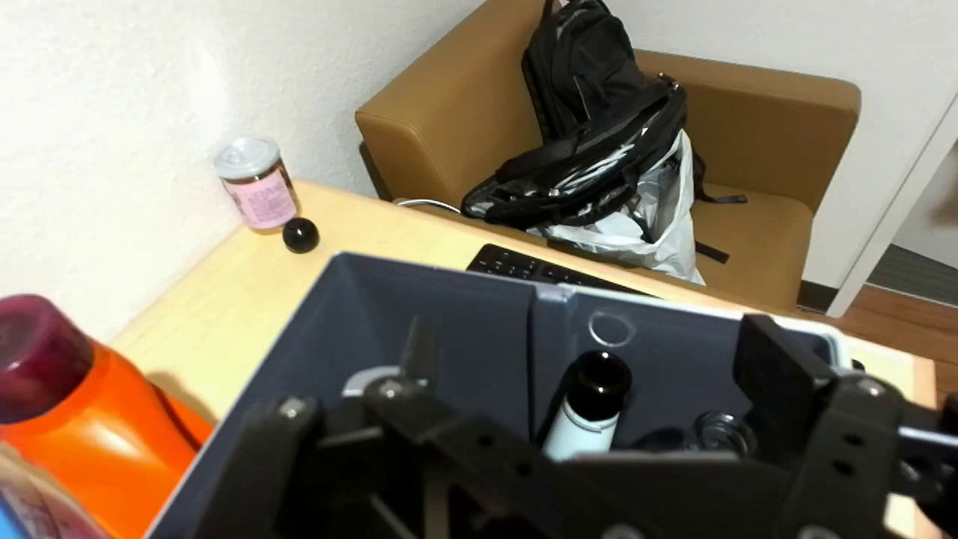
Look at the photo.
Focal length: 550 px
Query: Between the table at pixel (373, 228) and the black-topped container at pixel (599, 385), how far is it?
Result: approx. 61 cm
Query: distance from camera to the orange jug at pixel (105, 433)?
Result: approx. 36 cm
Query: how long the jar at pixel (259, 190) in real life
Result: approx. 13 cm
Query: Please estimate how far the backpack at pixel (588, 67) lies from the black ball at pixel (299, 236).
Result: approx. 61 cm
